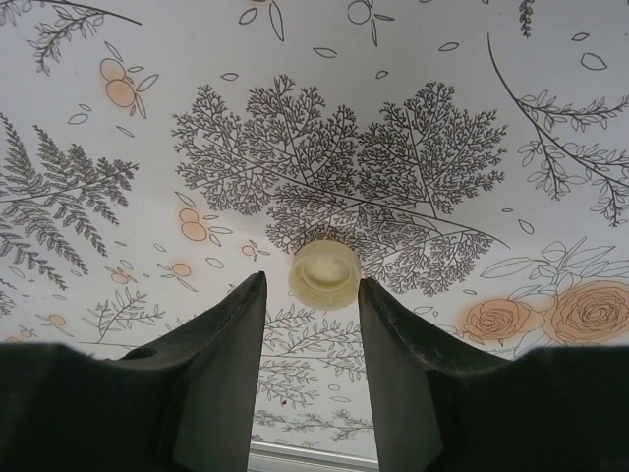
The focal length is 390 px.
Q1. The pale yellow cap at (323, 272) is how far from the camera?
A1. Approximately 16.2 centimetres.

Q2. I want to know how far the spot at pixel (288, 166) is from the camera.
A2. Approximately 14.6 centimetres.

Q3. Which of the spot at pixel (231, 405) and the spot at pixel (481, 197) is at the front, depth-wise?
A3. The spot at pixel (231, 405).

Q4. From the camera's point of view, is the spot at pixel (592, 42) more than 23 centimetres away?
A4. No.

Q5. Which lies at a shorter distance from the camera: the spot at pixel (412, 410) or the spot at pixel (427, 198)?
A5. The spot at pixel (412, 410).

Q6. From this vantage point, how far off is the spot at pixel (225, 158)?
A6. Approximately 14.6 centimetres.

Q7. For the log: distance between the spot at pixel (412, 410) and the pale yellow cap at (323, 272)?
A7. Approximately 9.8 centimetres.

